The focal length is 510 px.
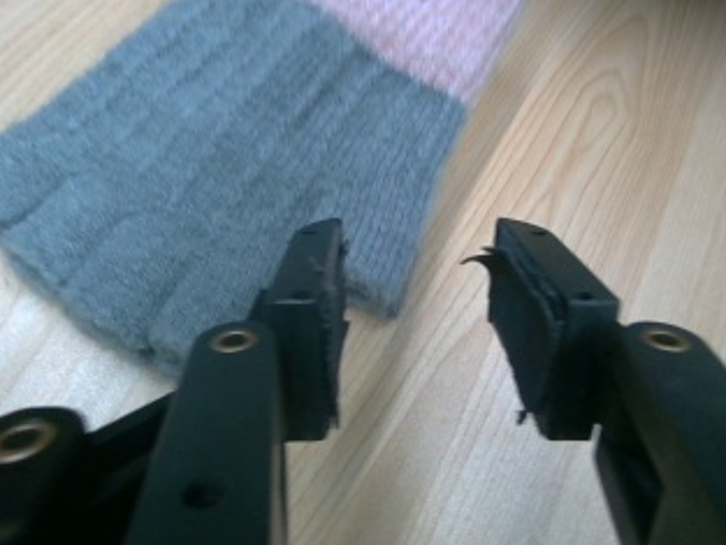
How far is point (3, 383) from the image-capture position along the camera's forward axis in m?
0.129

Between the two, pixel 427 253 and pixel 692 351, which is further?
pixel 427 253

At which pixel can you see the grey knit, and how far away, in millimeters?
[207, 156], 134 millimeters

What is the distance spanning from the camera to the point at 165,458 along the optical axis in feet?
0.177

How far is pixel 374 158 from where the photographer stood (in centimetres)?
13.5

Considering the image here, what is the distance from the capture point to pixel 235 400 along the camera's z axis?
6.2cm

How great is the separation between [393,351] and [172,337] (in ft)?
0.192

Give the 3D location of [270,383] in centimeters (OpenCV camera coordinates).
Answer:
(-1.2, 1.4, 6.4)

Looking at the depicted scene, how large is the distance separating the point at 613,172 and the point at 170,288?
0.150m

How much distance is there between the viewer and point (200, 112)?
5.50 inches

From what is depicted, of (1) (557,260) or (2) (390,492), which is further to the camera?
(2) (390,492)

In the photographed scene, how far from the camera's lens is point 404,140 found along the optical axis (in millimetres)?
138

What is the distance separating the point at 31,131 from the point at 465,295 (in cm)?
12.9

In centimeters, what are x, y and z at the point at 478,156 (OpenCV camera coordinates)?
(4.0, -4.0, 17.1)

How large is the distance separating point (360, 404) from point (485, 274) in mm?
55

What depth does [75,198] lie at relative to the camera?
0.418 ft

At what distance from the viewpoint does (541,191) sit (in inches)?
6.63

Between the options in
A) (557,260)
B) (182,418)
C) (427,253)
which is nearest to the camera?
(182,418)
